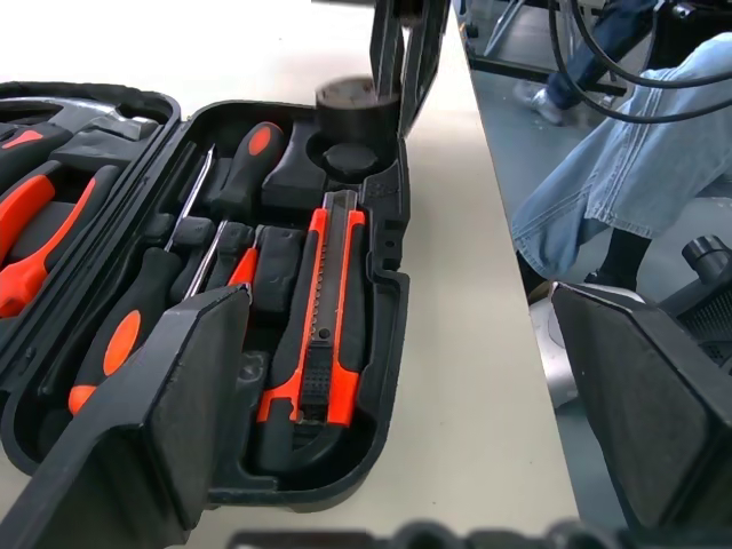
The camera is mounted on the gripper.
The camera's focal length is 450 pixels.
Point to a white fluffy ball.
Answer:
no white fluffy ball in this image
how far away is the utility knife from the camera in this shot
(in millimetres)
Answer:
about 199 mm
